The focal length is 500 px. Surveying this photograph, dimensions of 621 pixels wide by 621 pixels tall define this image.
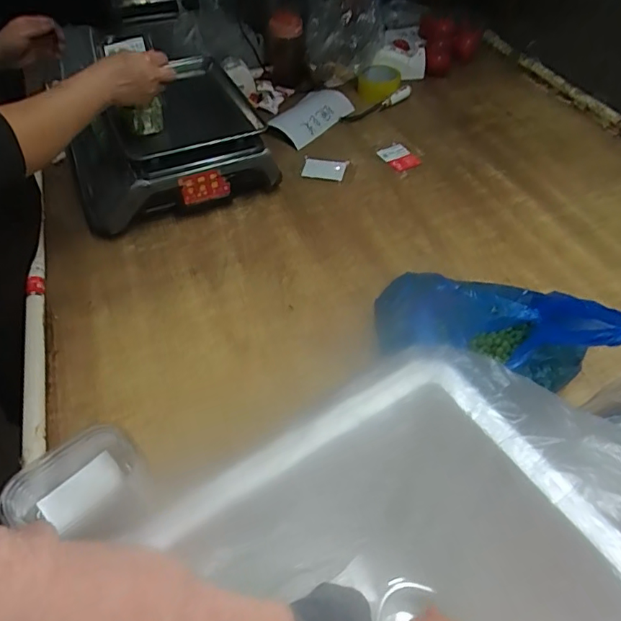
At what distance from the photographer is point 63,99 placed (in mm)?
628

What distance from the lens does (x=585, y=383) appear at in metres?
0.671

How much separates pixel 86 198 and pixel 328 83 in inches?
25.93

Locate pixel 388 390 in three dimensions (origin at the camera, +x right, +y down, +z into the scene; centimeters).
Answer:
(5.8, 6.0, 37.1)

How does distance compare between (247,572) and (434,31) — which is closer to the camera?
(247,572)

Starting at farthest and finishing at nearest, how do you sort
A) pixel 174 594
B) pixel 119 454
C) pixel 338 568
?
pixel 119 454
pixel 338 568
pixel 174 594

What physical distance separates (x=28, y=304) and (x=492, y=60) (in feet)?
4.038

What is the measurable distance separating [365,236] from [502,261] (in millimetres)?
229

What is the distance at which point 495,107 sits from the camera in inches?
46.89

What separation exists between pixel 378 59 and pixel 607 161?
0.573 meters

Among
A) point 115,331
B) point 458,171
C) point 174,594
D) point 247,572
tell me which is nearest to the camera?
point 174,594

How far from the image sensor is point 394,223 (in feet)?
2.849

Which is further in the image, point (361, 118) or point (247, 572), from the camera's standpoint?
point (361, 118)

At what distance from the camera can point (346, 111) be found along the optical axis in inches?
44.52

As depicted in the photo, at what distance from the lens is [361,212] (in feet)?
3.009

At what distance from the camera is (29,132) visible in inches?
24.04

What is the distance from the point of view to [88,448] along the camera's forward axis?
51.5 centimetres

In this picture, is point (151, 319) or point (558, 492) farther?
point (151, 319)

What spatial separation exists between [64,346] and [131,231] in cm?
24.7

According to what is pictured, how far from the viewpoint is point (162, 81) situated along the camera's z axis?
2.335ft

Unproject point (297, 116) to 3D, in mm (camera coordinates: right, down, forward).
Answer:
(-29, -419, 1081)

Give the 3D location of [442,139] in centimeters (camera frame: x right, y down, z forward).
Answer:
(28.8, -37.2, 108.9)

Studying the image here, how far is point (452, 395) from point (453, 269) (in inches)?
18.83
